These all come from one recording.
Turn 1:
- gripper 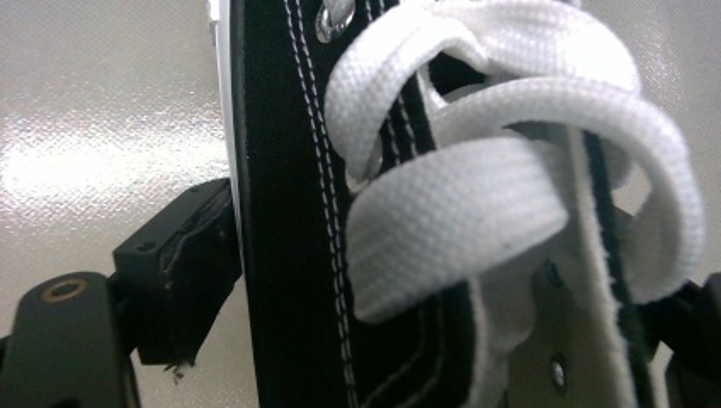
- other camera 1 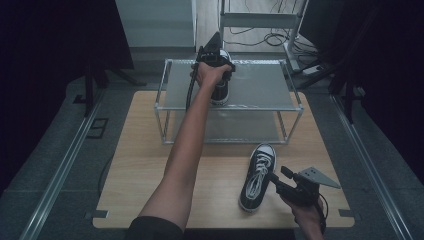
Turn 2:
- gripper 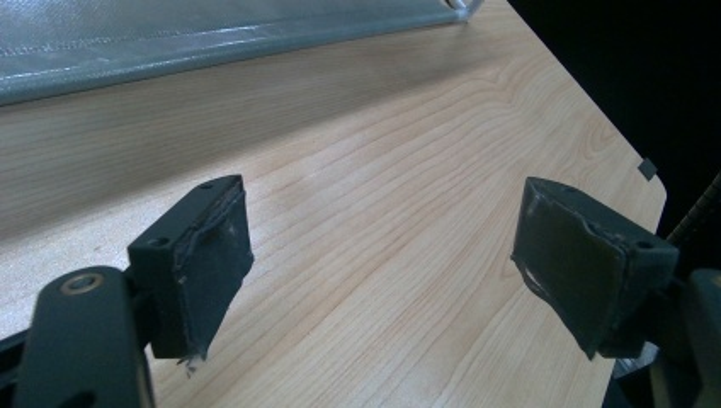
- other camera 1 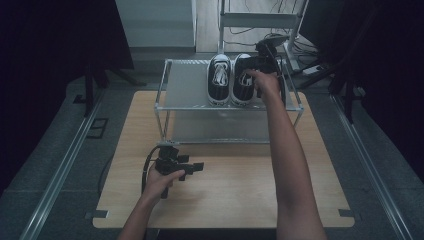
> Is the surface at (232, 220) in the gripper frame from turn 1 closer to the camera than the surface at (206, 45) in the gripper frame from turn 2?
Yes.
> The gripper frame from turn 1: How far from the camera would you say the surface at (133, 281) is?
Around 6.9 cm.
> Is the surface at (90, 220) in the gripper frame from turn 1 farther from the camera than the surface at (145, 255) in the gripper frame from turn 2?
Yes.
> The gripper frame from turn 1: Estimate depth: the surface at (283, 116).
Around 7.7 cm.
